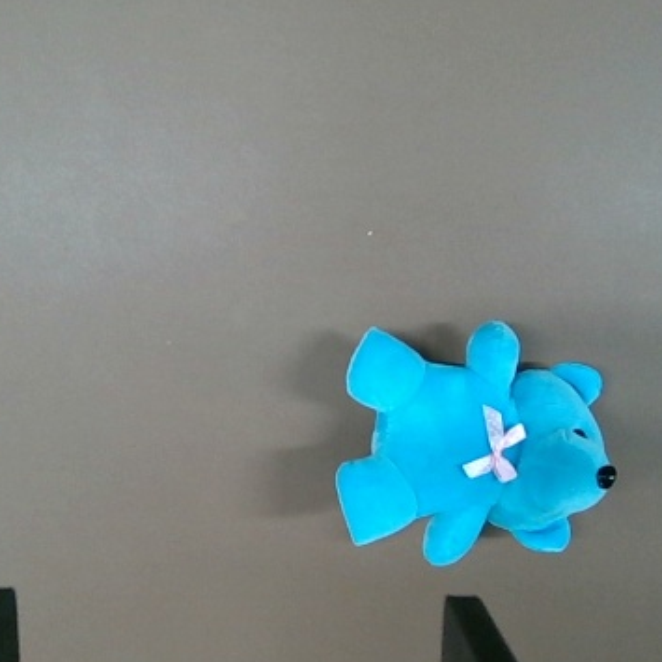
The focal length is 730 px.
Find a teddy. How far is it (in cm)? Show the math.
Pixel: (472, 446)
Opposite edges: (371, 449), (602, 435)
Apparent size = sqrt((602 - 371)**2 + (449 - 435)**2) = 231 px
Actual size ~ 16.1 cm
Depth = focal length * actual size / apparent size = 730 * 16.1 / 231 = 50.9 cm
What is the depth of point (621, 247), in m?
0.516
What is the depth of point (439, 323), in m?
0.529
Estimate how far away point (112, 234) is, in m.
0.531
